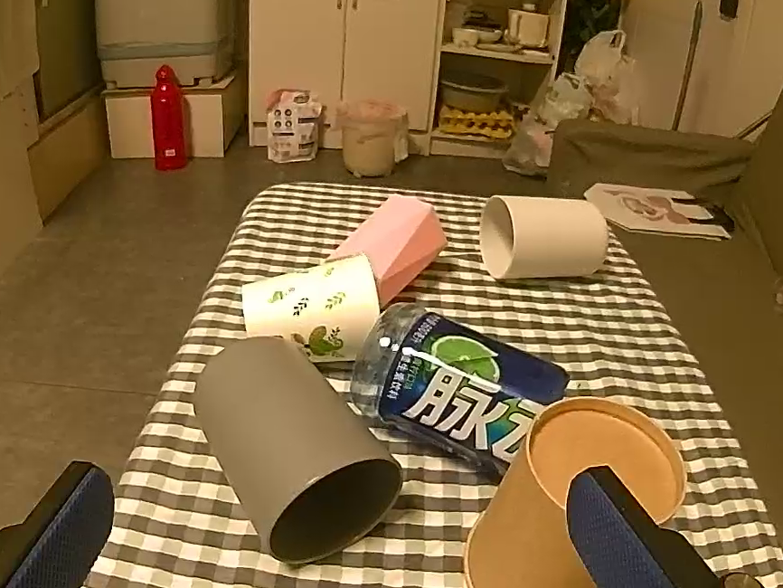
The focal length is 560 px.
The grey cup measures 64 mm across.
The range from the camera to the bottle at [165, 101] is 1783 mm.
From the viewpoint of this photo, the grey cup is 222 mm away.
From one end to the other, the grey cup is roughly 115 mm.
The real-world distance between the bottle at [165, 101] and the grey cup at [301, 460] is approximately 1845 mm.
